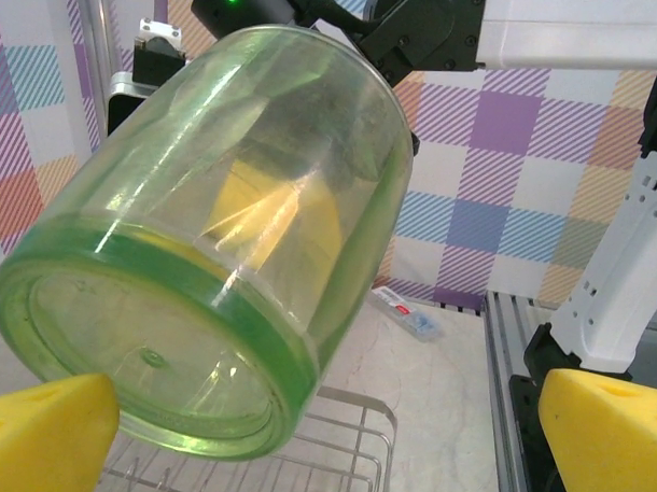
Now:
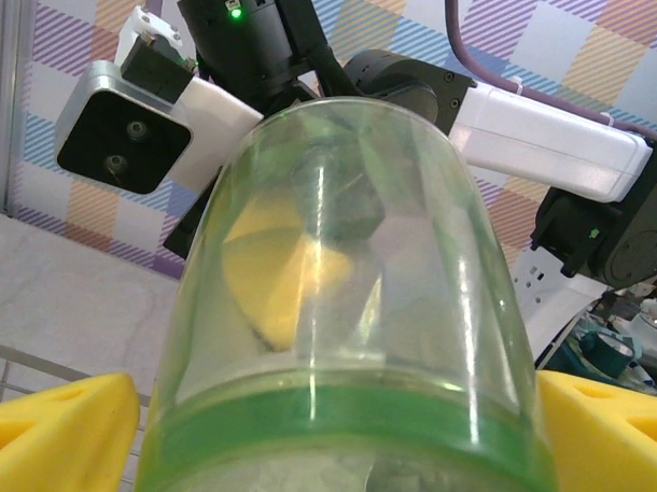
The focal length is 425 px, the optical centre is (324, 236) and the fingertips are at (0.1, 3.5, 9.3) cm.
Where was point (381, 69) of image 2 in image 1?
out of view
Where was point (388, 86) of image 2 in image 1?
[394, 2]
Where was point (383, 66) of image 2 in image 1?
out of view
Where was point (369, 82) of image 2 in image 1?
[376, 4]
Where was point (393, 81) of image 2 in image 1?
out of view
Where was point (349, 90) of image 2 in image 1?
[350, 20]
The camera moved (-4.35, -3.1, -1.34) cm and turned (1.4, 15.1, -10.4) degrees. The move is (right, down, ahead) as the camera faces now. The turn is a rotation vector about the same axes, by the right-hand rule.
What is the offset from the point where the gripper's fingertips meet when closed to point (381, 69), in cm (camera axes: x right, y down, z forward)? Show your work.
Same point in image 1: out of view, so can't triangulate
Estimated depth ≈ 25.2 cm
Right of the camera = (x - centre x) · depth / focal length = (381 - 324) · 25.2 / 425 = 3.4 cm
Down from the camera = (y - centre y) · depth / focal length = (69 - 236) · 25.2 / 425 = -9.9 cm
From the fingertips = (right, down, depth) - fingertips = (3.4, -9.9, 25.2) - (0.1, 3.5, 9.3) = (3.3, -13.4, 15.9) cm
Between the fingers? no
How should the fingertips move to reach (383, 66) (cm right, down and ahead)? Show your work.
Same point in image 1: out of view, so can't triangulate
Estimated depth ≈ 25.3 cm
Right of the camera = (x - centre x) · depth / focal length = (383 - 324) · 25.3 / 425 = 3.5 cm
Down from the camera = (y - centre y) · depth / focal length = (66 - 236) · 25.3 / 425 = -10.1 cm
From the fingertips = (right, down, depth) - fingertips = (3.5, -10.1, 25.3) - (0.1, 3.5, 9.3) = (3.4, -13.6, 16.0) cm
Between the fingers? no
